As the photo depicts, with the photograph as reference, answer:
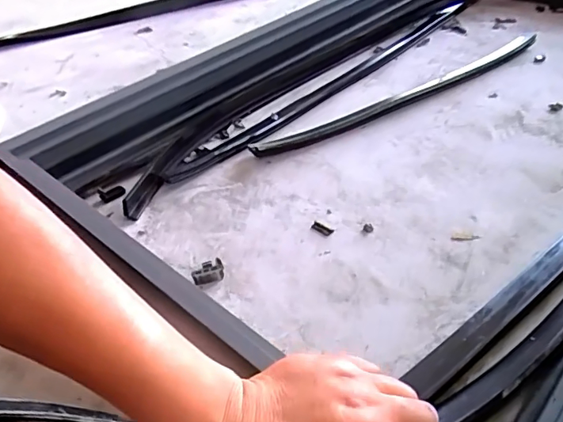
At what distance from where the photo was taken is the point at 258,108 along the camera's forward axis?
733 millimetres

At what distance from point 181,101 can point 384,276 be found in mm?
376

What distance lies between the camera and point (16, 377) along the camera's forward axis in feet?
1.332

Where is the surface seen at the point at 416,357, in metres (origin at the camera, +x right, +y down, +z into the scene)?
(0.111, 0.120, 0.405)

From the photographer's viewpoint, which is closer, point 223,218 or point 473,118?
point 223,218

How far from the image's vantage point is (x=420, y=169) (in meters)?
0.601

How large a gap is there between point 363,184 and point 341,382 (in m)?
0.344

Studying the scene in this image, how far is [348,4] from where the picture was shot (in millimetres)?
874

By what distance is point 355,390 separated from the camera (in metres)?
0.273

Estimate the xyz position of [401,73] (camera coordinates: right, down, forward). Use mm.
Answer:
(193, -221, 802)

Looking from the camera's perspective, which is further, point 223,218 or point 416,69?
point 416,69

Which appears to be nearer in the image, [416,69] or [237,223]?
[237,223]

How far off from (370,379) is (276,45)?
608 millimetres

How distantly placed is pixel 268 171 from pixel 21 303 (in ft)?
1.325

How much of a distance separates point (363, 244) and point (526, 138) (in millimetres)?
302

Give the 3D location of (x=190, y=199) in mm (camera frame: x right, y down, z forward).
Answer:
(-107, -13, 585)

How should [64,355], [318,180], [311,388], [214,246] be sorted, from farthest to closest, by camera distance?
1. [318,180]
2. [214,246]
3. [311,388]
4. [64,355]

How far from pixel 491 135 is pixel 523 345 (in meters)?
0.332

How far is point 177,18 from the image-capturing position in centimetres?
105.2

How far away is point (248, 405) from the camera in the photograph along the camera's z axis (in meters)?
0.268

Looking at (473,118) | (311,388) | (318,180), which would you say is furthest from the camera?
(473,118)

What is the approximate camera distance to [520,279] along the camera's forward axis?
453 mm

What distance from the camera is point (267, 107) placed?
0.733m
